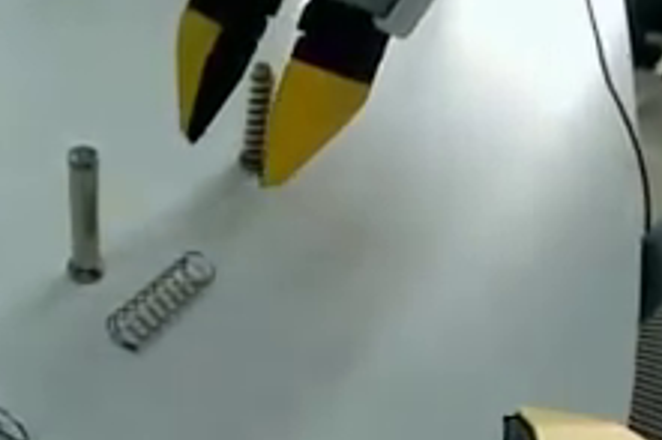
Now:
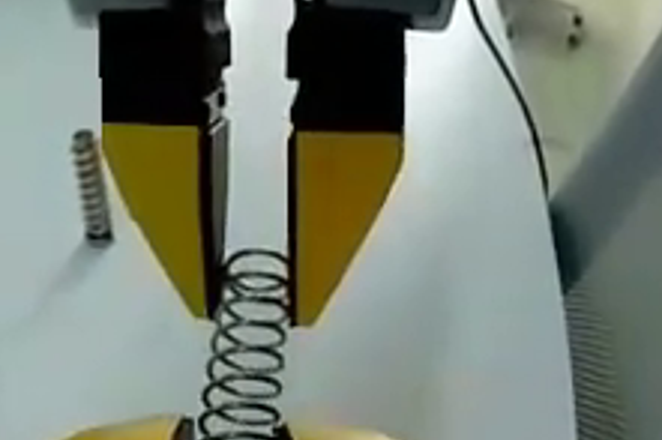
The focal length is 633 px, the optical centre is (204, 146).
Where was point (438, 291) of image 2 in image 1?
[533, 278]
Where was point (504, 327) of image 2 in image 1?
[582, 321]
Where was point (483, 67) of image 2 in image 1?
[608, 116]
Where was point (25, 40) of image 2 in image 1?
out of view
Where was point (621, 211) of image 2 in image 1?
out of view
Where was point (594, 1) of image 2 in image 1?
out of view
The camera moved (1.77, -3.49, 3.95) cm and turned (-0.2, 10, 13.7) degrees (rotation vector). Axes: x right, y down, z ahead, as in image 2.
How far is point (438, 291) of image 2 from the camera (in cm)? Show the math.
Same point in image 1: (533, 278)
Lens distortion: too large to triangulate
Estimated depth ~ 26.3 cm
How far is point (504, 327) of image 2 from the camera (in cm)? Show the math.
Same point in image 1: (582, 321)
Lens distortion: too large to triangulate
Estimated depth ~ 24.0 cm
